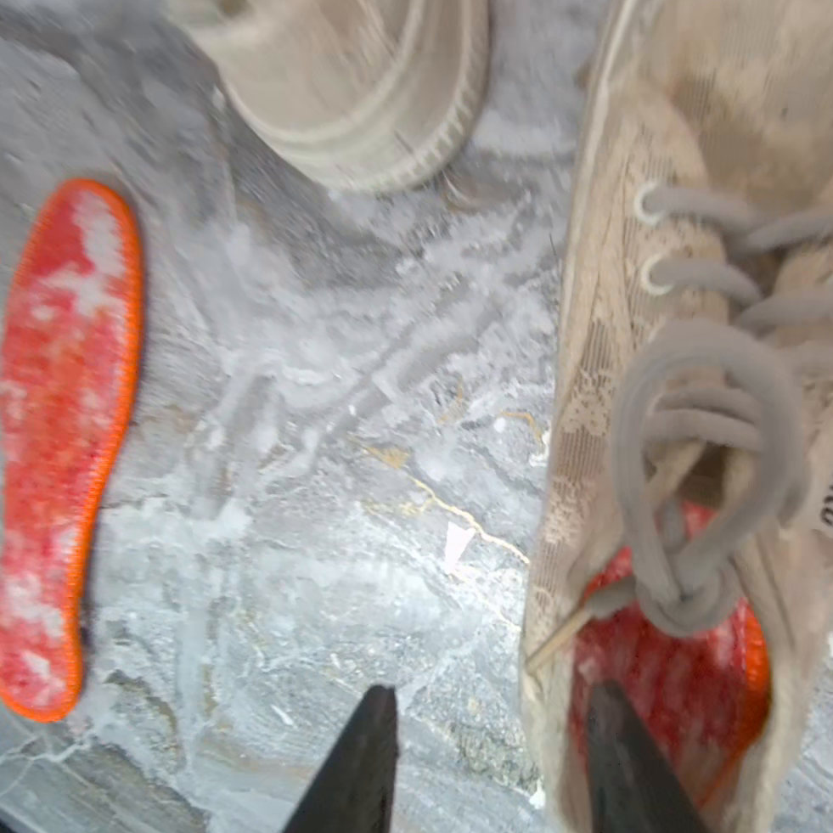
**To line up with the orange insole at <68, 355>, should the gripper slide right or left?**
Left.

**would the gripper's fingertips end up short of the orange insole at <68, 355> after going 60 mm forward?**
Yes.

